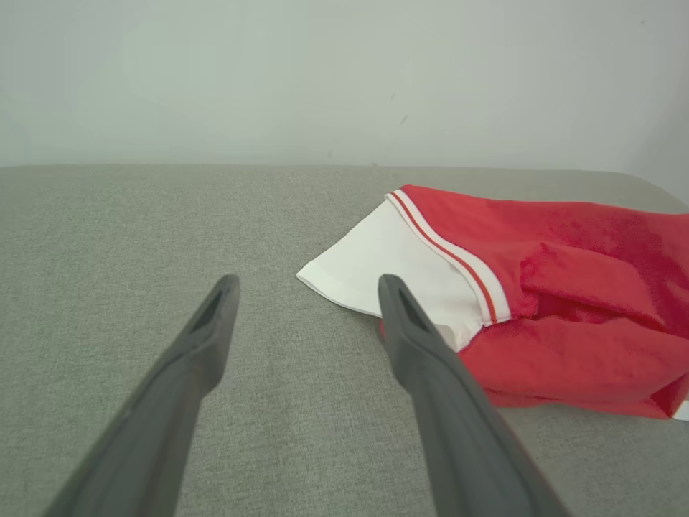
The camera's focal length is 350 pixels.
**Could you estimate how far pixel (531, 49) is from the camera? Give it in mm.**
565 mm

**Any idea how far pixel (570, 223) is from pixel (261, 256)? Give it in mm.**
240 mm

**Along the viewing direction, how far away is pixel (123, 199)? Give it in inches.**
11.9 in

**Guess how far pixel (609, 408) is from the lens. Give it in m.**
0.234 m

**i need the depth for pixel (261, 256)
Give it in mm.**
279 mm

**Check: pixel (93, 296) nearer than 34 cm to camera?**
yep

